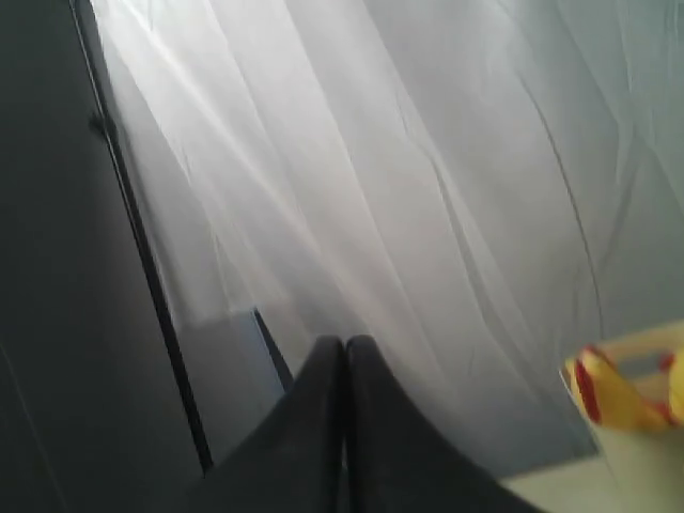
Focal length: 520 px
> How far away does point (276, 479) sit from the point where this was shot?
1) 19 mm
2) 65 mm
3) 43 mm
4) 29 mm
2)
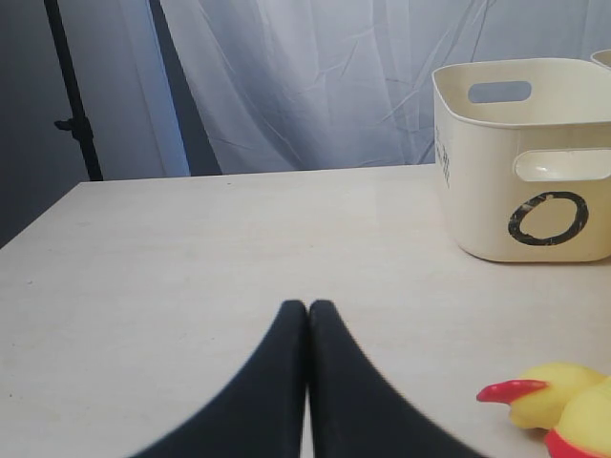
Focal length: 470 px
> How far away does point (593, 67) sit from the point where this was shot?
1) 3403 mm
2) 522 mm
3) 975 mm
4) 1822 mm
2)
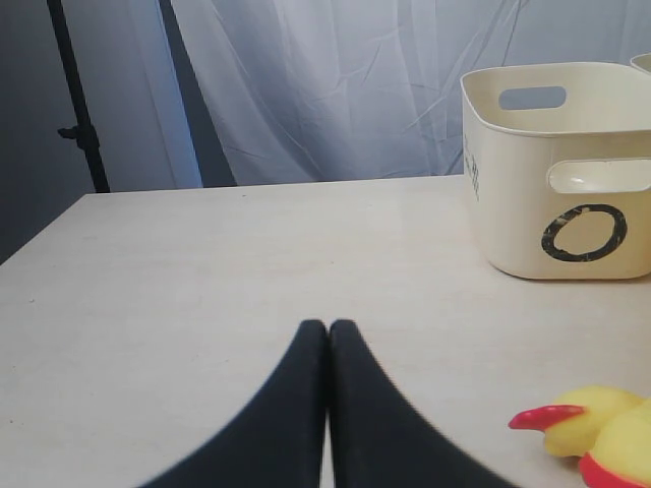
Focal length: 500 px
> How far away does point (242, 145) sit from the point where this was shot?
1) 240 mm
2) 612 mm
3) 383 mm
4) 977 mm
4)
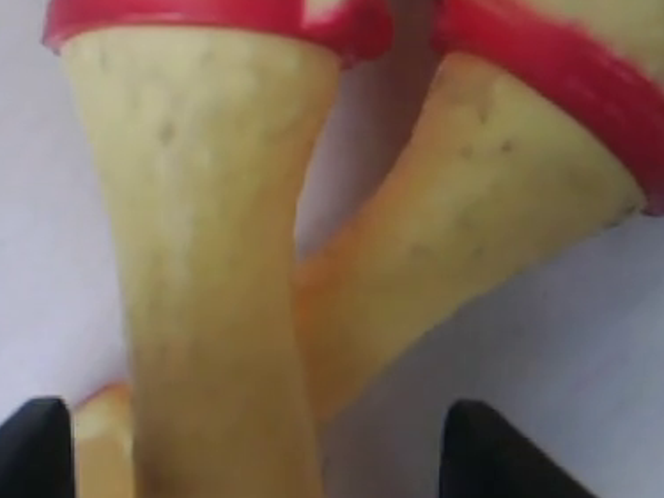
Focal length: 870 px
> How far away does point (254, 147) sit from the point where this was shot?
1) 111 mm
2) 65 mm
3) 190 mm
1)
